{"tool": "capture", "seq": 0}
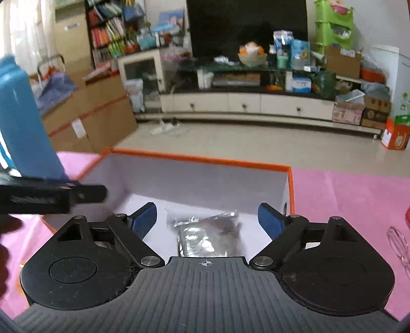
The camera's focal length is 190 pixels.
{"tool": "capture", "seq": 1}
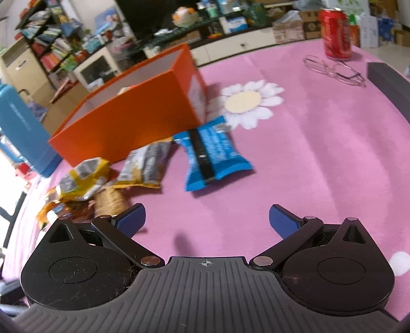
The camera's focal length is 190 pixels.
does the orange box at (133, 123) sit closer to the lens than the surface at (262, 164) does No
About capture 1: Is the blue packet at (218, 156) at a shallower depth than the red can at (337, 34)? Yes
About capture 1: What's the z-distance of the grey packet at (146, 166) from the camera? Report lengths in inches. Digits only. 8.8
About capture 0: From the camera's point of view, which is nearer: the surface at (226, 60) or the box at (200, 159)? box at (200, 159)
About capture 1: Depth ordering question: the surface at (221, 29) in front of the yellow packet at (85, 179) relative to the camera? No
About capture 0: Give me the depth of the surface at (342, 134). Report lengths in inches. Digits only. 49.1
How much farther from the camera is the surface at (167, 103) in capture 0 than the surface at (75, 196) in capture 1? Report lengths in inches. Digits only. 51.2
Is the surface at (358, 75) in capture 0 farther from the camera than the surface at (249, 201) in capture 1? Yes
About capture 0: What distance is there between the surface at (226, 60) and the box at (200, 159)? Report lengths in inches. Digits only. 55.7
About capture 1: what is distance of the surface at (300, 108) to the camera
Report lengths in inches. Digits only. 9.2
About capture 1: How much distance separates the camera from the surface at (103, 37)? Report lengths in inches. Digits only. 51.3
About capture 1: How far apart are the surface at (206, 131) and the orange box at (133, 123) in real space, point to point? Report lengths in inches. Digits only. 4.1
